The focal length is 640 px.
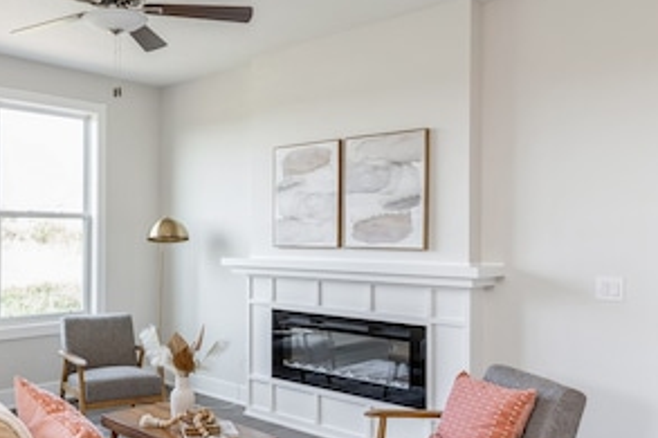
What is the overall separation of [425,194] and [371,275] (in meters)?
0.63

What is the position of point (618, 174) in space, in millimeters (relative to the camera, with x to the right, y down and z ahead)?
(1480, -234, 3778)

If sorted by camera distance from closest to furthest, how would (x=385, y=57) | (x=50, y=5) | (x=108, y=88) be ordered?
(x=50, y=5) → (x=385, y=57) → (x=108, y=88)

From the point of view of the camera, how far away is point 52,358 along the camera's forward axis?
16.5ft

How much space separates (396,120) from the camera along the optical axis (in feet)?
14.4

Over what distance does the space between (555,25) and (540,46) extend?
0.13 metres

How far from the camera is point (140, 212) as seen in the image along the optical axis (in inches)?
233

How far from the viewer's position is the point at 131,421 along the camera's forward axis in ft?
11.1

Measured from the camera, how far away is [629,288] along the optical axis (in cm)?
372

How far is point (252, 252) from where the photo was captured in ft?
17.1

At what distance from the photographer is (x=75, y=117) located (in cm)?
546

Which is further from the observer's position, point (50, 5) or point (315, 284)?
point (315, 284)

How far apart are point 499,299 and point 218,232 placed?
2492 mm

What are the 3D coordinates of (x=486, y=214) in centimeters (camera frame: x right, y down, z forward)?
(91, -2, 420)

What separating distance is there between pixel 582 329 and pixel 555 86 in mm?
1366

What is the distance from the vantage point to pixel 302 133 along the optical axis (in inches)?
191

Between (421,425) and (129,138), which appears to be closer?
(421,425)

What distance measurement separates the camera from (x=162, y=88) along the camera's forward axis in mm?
6102

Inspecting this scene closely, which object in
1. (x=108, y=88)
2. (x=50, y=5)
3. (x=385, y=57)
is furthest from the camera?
(x=108, y=88)

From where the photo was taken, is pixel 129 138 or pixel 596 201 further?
pixel 129 138

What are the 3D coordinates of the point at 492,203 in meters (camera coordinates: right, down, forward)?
(0.95, -0.09, 4.18)

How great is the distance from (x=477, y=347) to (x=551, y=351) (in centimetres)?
39

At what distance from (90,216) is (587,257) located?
391 cm
